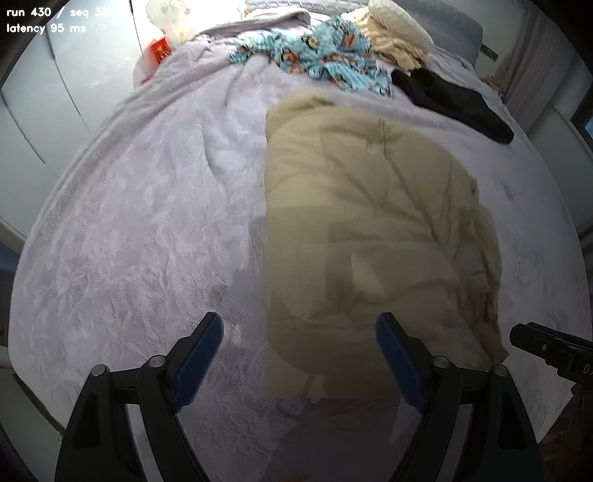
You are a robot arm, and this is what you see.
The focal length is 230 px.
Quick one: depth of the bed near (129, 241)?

273 mm, roughly.

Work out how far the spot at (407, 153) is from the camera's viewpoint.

The depth is 195 mm.

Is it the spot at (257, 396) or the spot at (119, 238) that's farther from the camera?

I think the spot at (119, 238).

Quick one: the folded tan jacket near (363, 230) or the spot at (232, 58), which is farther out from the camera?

The spot at (232, 58) lies farther out.

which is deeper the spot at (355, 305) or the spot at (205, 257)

the spot at (205, 257)

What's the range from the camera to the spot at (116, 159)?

The camera is 323 mm from the spot at (116, 159).

